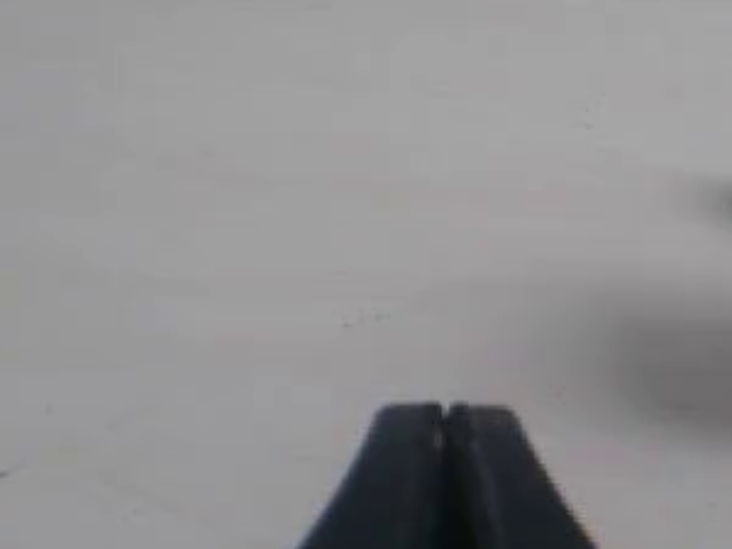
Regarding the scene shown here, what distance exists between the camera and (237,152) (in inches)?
17.89

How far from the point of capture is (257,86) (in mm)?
490

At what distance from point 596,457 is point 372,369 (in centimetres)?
7.2

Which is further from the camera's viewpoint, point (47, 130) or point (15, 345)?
point (47, 130)

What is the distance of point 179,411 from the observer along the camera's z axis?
356 millimetres

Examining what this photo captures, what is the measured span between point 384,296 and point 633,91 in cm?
17.4

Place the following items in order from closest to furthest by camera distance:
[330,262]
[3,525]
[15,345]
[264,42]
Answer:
[3,525], [15,345], [330,262], [264,42]

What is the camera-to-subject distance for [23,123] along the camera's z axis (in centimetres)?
46.1

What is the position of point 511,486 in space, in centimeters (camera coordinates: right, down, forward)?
(1.2, 1.7, 9.8)

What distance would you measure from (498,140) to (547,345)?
115 mm

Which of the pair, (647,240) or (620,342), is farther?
(647,240)

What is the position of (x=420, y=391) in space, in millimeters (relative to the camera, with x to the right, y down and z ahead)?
(17, 35, 365)

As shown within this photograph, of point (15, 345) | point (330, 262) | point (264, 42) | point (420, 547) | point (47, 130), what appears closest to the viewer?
point (420, 547)

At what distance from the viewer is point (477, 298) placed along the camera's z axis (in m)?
0.40

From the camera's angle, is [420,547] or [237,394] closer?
[420,547]

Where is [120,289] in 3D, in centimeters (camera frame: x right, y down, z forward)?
(-7.8, 0.4, 39.4)

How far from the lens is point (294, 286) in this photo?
398mm

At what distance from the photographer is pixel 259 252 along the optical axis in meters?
0.41

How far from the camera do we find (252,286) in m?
0.40

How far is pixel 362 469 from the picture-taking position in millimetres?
101

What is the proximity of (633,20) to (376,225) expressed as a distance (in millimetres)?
203

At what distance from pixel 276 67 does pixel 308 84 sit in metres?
0.02
